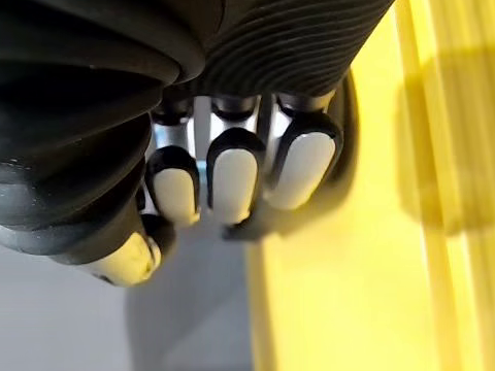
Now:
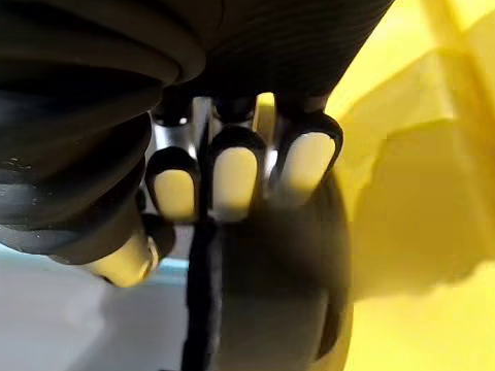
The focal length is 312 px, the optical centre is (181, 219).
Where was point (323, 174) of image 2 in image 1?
on the gripper
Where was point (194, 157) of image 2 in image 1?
on the gripper
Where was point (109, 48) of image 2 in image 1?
on the gripper
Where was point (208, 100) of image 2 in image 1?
on the gripper
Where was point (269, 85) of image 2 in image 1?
on the gripper
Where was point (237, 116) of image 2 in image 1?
on the gripper
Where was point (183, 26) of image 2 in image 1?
on the gripper
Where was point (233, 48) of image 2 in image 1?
on the gripper
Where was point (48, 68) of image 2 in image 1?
on the gripper
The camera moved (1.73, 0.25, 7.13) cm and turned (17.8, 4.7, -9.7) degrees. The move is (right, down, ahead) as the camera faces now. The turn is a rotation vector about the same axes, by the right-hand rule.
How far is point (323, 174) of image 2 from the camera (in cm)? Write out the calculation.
Match in image 1: it moves with the camera, so can't triangulate
Depth by eye ≈ 11.3 cm
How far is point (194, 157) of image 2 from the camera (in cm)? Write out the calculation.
Match in image 1: it moves with the camera, so can't triangulate
Depth by eye ≈ 10.7 cm
